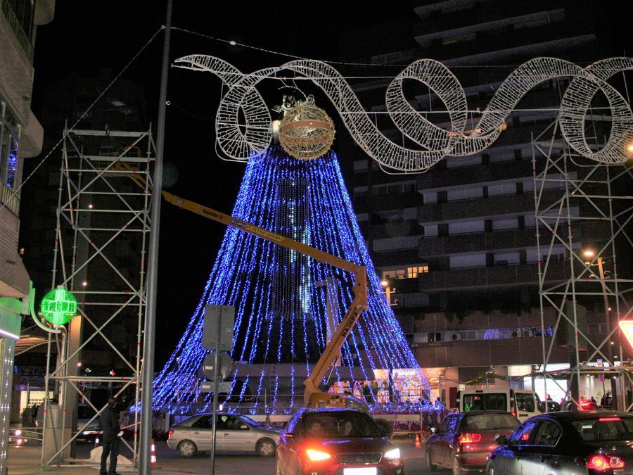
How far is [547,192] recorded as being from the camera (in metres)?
55.3

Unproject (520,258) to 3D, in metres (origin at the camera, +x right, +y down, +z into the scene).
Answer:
(16.73, 1.73, 59.49)

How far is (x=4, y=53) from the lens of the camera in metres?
15.4

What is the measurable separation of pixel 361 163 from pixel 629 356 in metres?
36.5

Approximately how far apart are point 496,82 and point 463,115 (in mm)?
49003

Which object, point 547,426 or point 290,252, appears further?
point 290,252

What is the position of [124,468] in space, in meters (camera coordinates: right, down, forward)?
(-4.90, 5.91, 19.04)

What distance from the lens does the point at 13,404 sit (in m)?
52.3

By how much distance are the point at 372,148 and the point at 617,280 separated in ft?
37.6

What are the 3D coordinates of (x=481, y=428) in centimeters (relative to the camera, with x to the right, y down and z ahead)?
(359, 415, 1584)

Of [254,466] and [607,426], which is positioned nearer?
[607,426]

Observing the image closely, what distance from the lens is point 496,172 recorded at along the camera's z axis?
198ft

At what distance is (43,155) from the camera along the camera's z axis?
262 ft

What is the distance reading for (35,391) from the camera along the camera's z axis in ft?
205

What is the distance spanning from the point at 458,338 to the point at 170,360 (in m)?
32.1

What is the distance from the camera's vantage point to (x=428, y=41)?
222 feet

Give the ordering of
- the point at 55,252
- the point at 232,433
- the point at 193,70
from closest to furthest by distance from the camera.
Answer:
the point at 193,70, the point at 55,252, the point at 232,433

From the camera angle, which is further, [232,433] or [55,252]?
[232,433]

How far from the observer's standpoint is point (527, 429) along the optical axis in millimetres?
10858

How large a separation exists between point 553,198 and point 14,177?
45885 mm

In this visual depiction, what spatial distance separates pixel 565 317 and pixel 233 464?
1020 centimetres

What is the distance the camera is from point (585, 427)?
952 cm

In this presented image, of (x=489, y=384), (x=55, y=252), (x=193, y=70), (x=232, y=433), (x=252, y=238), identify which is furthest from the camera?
(x=489, y=384)
